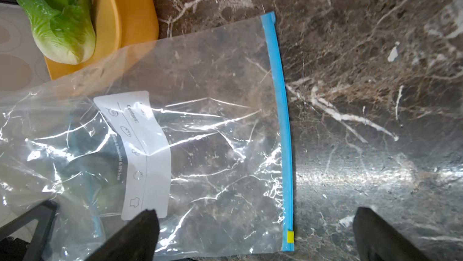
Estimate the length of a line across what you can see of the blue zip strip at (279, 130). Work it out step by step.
Actual span ~ 27.1 cm
Opposite edges: (269, 12), (291, 251)
Apparent span = sqrt((291 - 269)**2 + (251 - 12)**2) = 240 px
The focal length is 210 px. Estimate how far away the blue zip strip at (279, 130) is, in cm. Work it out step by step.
Distance = focal length * actual span / apparent span = 210 * 27.1 / 240 = 23.7 cm
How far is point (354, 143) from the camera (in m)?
0.199
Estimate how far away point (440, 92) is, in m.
0.158
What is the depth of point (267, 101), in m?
0.244
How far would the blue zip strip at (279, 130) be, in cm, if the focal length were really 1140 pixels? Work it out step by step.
Distance = focal length * actual span / apparent span = 1140 * 27.1 / 240 = 128.7 cm
